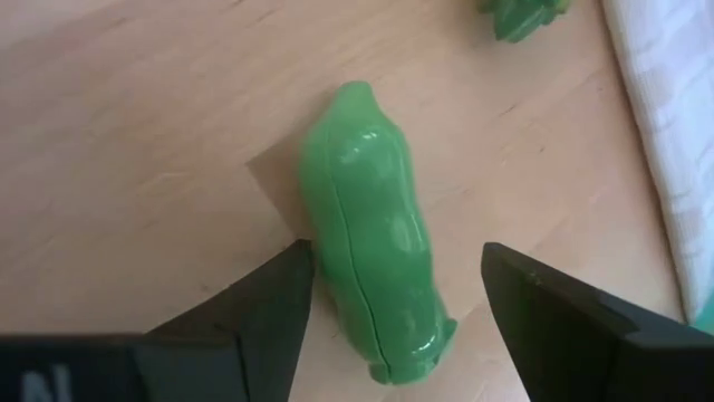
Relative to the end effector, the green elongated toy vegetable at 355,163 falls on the left.
